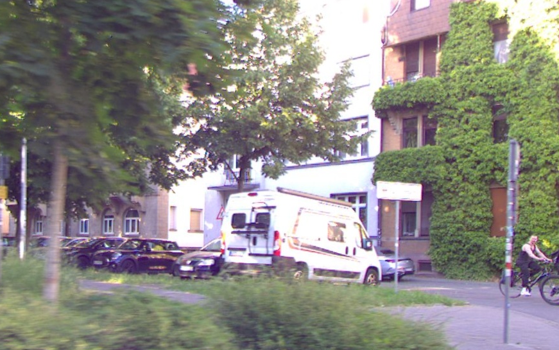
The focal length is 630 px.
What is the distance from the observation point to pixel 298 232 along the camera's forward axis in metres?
16.9

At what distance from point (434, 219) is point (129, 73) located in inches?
999

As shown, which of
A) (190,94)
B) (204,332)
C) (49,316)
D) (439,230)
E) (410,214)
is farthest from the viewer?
(410,214)

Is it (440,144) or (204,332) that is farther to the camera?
(440,144)

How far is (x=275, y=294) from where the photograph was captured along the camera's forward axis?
6949mm

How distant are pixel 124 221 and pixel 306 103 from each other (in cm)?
2818

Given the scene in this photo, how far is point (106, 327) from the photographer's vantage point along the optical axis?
488 centimetres

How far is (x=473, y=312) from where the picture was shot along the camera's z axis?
13.5 meters

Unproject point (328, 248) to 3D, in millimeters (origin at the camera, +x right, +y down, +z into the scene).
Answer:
(1289, 1949, 17883)

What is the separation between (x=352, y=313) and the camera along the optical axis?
6942 mm

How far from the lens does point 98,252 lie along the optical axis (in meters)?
21.4

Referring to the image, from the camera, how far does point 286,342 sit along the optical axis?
270 inches

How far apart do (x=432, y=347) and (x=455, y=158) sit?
74.9ft

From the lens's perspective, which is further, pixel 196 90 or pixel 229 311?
pixel 229 311

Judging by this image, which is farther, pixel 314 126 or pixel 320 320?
pixel 314 126

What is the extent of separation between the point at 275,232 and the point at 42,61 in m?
11.8

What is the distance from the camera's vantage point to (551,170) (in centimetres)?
2711

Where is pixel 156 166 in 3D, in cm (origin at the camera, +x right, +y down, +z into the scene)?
(-487, -37, 2481)

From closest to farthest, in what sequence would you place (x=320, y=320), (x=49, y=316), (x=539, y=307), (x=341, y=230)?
(x=49, y=316), (x=320, y=320), (x=539, y=307), (x=341, y=230)

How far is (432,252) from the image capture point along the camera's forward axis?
97.5ft

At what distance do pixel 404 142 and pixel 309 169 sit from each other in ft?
17.2

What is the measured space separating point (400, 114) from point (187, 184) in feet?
62.0

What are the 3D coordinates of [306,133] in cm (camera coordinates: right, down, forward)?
(84, -137, 2270)
